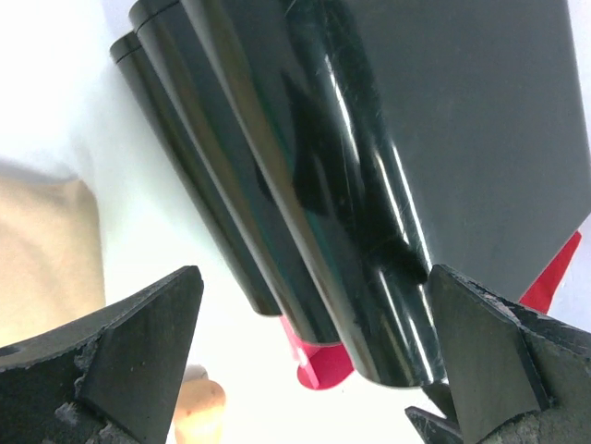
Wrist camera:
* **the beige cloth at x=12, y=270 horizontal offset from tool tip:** left by 157 mm
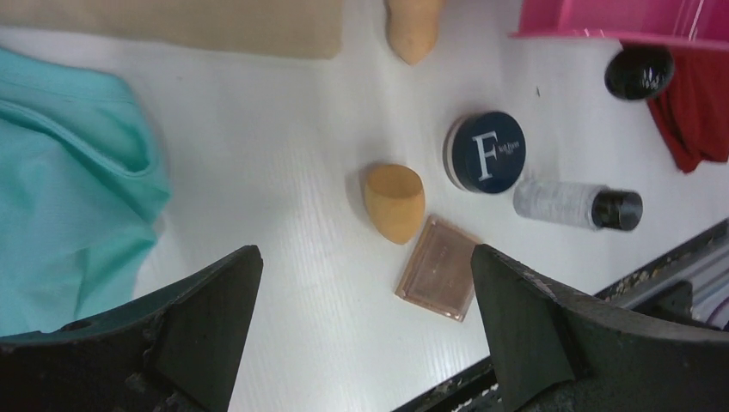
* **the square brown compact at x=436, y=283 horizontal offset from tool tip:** right by 54 mm
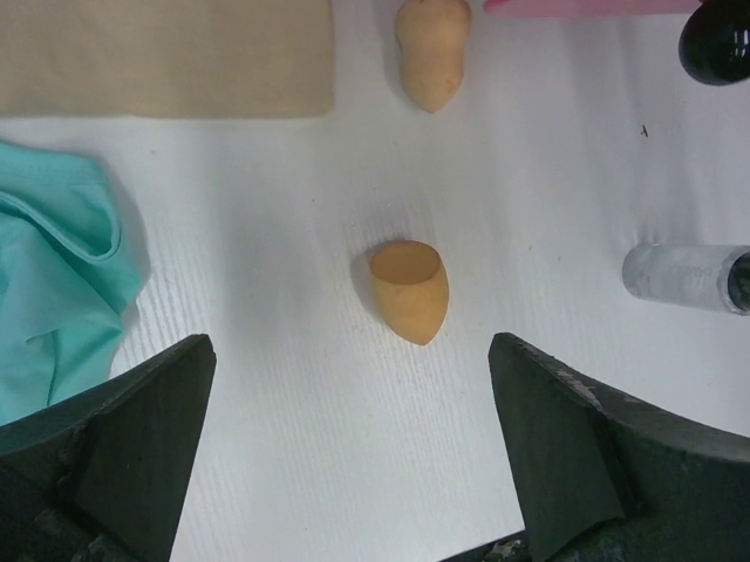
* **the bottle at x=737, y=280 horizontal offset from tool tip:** right by 184 mm
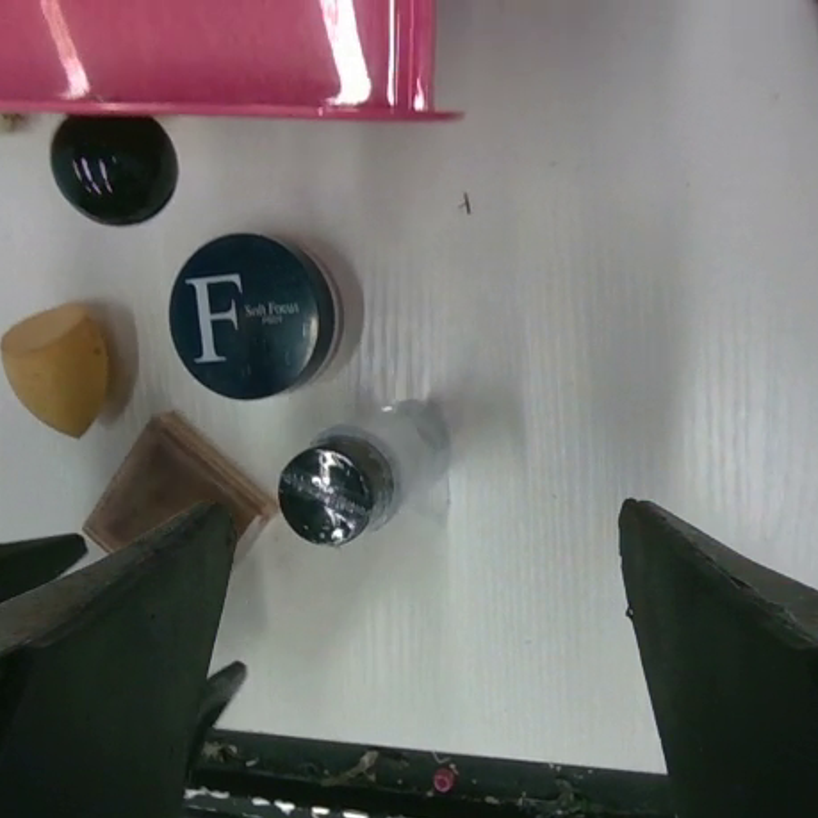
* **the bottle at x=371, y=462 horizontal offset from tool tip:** left by 15 mm
